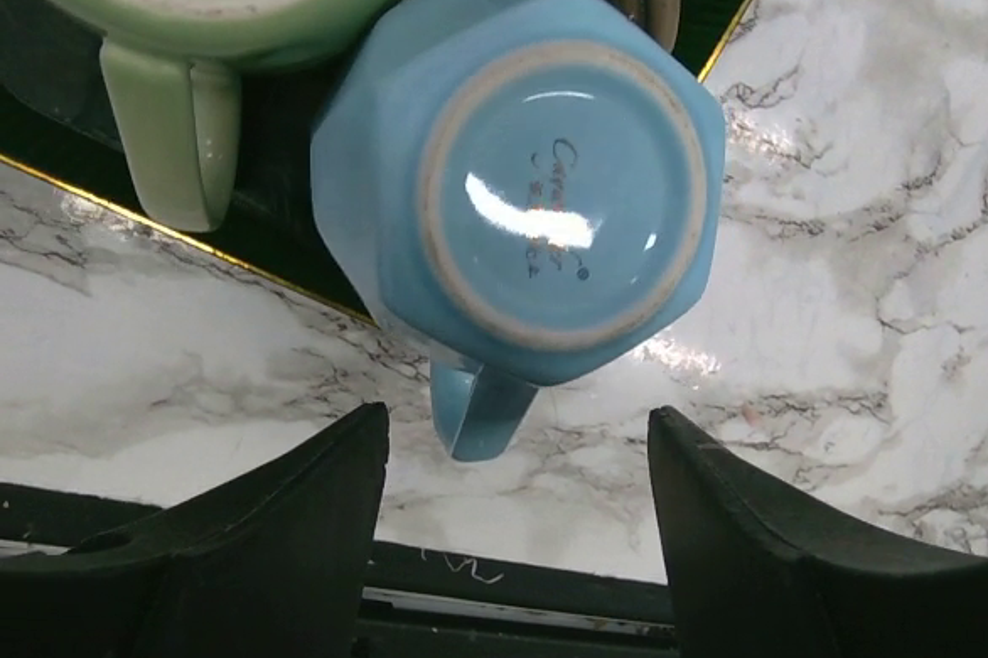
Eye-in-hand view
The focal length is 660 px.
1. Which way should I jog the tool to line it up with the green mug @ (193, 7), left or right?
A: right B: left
B
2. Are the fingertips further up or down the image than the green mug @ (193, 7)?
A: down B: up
A
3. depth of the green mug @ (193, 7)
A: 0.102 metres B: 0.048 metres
A
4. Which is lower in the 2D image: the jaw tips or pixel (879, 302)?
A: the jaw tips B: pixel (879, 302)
A
